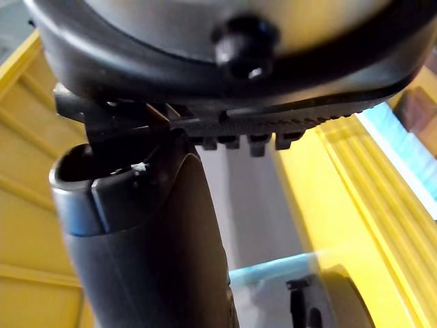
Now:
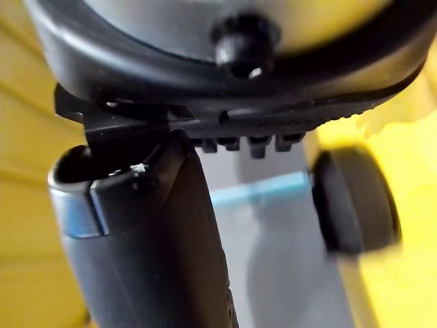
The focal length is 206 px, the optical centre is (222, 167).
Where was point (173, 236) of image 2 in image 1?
on the gripper
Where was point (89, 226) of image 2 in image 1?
moved
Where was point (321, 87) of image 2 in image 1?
on the gripper
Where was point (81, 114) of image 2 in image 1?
on the gripper
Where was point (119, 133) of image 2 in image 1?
on the gripper
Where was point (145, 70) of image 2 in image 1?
moved
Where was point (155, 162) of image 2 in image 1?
on the gripper
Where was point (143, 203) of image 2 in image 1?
on the gripper
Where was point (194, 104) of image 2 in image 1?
on the gripper
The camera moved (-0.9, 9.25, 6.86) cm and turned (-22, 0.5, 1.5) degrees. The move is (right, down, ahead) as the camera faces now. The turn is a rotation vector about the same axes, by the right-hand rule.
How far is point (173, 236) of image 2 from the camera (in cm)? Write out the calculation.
Same point in image 1: it moves with the camera, so can't triangulate
Depth by eye ≈ 5.9 cm
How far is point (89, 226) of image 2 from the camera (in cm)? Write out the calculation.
Same point in image 1: it moved, so can't triangulate
Depth by eye ≈ 5.1 cm
